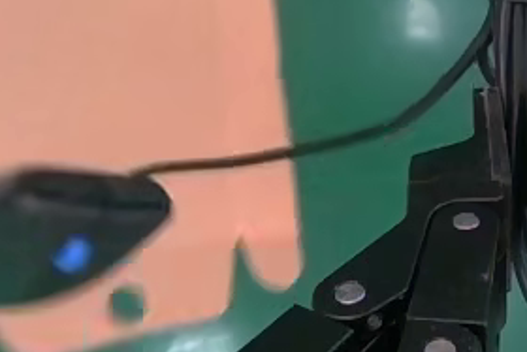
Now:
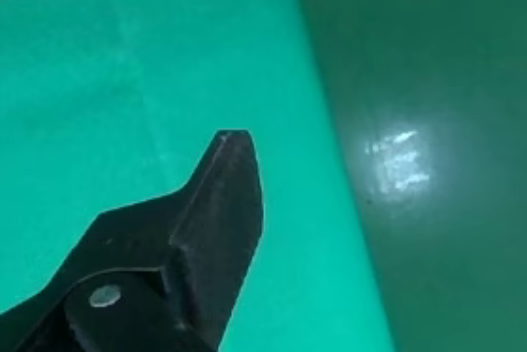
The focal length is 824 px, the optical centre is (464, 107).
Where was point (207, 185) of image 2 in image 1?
on the gripper
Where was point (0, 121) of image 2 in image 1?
out of view
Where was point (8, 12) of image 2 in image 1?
out of view
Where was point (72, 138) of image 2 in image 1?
out of view
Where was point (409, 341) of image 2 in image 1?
out of view
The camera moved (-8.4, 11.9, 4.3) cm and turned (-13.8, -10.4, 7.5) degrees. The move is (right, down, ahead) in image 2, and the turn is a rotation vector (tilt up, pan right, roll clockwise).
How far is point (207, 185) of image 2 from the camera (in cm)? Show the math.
Match in image 1: it moves with the camera, so can't triangulate
Depth by eye ~ 12.7 cm
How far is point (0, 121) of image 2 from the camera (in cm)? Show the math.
Match in image 1: out of view, so can't triangulate
Depth by eye ~ 37.6 cm
